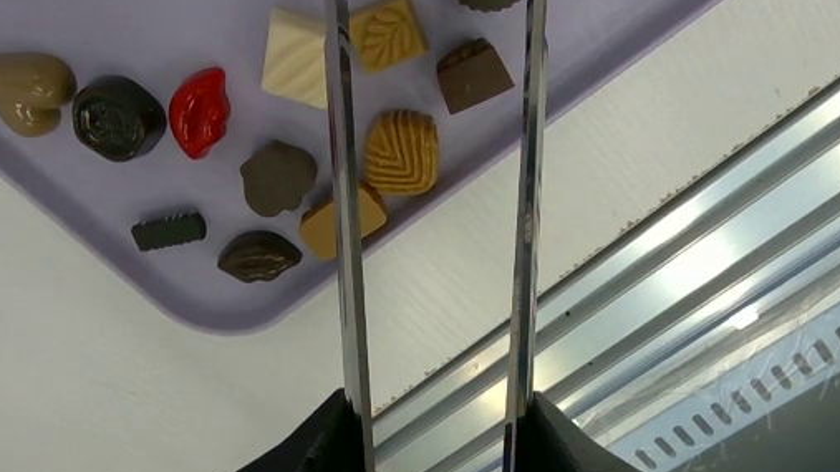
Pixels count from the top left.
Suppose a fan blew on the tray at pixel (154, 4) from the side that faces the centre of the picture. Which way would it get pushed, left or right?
Left

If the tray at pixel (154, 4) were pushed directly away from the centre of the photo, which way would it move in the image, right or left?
Left

